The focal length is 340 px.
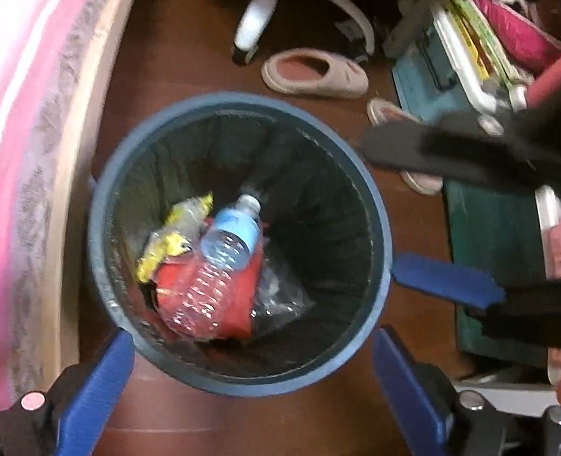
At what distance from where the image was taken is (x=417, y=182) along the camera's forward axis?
734 mm

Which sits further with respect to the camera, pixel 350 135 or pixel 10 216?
pixel 350 135

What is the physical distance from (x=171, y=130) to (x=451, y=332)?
2.347 feet

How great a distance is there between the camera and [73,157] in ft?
0.919

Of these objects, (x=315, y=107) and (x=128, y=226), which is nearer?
(x=128, y=226)

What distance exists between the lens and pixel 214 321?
381 mm

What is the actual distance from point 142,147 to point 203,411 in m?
0.417

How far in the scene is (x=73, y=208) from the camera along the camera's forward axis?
0.931ft

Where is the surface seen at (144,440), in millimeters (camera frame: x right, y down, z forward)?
(-207, 333, 432)

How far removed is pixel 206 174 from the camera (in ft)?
1.326

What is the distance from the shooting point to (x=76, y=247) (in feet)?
0.964

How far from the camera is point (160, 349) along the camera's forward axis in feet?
0.730

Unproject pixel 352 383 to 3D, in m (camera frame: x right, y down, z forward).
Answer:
(0.138, 0.284, 0.581)

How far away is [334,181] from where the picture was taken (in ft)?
1.204

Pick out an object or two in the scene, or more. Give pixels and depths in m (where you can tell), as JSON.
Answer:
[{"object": "blue-rimmed bin", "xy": [238, 102], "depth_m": 0.311}, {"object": "clear plastic water bottle", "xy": [221, 267]}]

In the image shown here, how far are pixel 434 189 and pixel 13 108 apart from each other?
78.8 centimetres

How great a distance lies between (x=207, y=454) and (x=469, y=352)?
0.626 metres

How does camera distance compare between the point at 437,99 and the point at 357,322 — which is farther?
the point at 437,99
